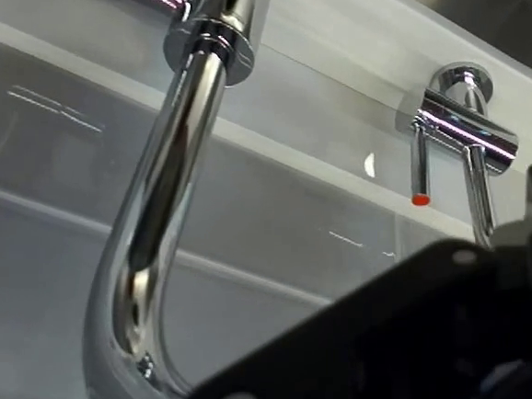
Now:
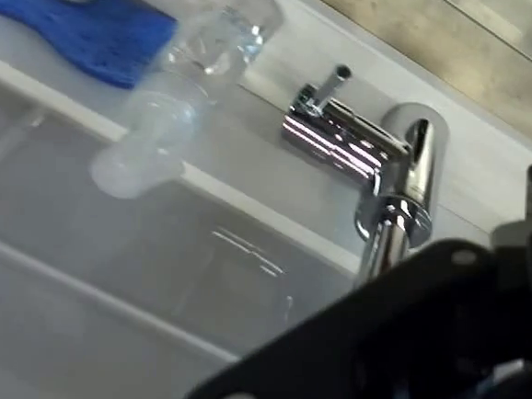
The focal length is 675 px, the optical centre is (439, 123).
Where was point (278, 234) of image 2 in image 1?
[84, 81]
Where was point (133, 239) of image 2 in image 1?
out of view
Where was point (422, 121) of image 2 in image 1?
out of view
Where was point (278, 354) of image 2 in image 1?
on the gripper
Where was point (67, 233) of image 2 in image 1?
out of view
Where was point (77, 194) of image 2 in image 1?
out of view
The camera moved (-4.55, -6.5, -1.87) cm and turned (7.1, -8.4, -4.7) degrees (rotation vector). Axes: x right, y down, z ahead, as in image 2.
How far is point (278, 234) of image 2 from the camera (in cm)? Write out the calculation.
In image 1: (84, 81)
Lens distortion: small
Without the rotation = (84, 81) rotated by (-7.1, 8.4, 4.7) degrees = (204, 142)
Shift in y = 142 - 234 = -92 px
Pixels from centre = 142 - 123 = 19 px
Depth = (focal length * move down - pixels from centre * move ahead) / shift = (675 * (-6.5) - 19 * (-1.87)) / (-92) = (-4387.5 - (-35.53)) / (-92) = -4351.97 / (-92) = 47.3 cm
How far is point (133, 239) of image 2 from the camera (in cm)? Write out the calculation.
In image 1: out of view, so can't triangulate
Estimated depth ~ 40.3 cm
